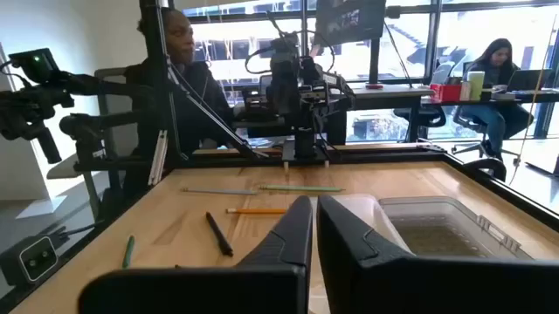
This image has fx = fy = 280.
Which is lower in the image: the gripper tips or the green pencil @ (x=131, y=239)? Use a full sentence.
In the image, the green pencil @ (x=131, y=239) appears lower than the gripper tips.

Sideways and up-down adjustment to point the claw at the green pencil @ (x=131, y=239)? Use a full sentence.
To aim the arm at the green pencil @ (x=131, y=239), jog it 253 millimetres left and 223 millimetres down.

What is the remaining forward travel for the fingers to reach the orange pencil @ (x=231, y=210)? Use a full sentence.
Measured along the approach axis, the fingertips are short of the orange pencil @ (x=231, y=210) by 368 millimetres.

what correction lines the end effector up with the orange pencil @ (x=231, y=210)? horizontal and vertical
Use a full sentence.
The gripper is lined up with the orange pencil @ (x=231, y=210) once it moves 110 millimetres left and 226 millimetres down.

